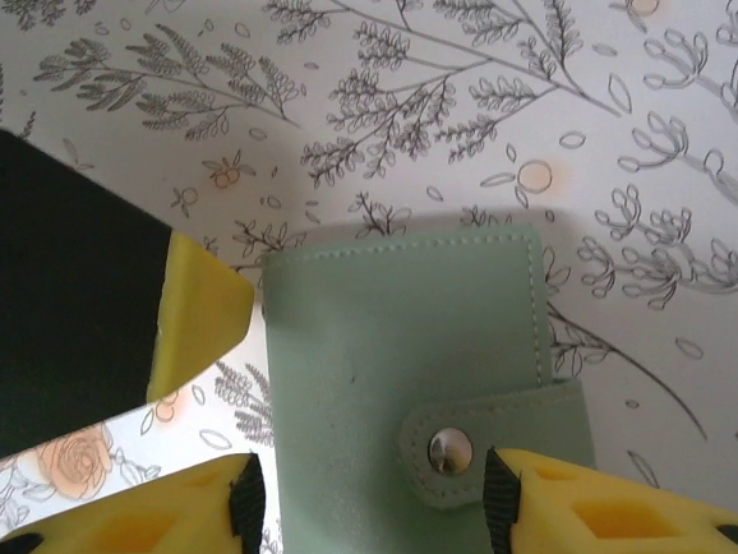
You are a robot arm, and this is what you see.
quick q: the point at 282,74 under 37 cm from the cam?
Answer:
Yes.
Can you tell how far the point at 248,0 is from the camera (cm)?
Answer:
Approximately 16.7 cm.
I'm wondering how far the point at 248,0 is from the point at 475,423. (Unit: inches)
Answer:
Looks like 6.0 in.
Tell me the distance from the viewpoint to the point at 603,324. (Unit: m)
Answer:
0.130 m, roughly.
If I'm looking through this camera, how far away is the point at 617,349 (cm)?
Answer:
About 12.8 cm from the camera.
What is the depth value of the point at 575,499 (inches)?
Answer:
2.7 in from the camera.
